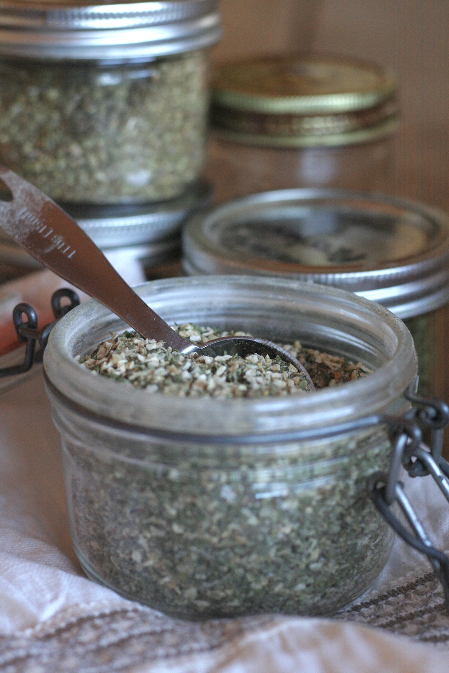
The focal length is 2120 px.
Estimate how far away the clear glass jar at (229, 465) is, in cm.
57.9
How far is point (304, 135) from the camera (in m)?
0.751
